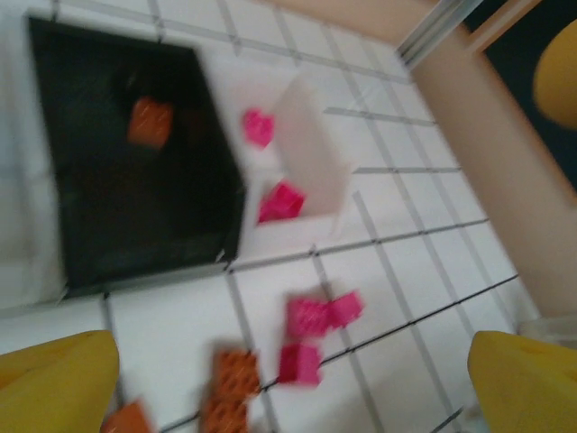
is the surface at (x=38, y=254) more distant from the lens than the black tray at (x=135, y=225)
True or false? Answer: false
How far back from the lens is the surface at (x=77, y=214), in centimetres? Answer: 19.8 cm
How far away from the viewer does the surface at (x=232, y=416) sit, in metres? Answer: 0.243 m
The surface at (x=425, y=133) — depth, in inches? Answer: 24.8 in
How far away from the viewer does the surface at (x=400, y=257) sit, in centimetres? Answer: 44.1 cm
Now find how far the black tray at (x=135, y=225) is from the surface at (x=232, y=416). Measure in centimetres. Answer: 15.9 cm
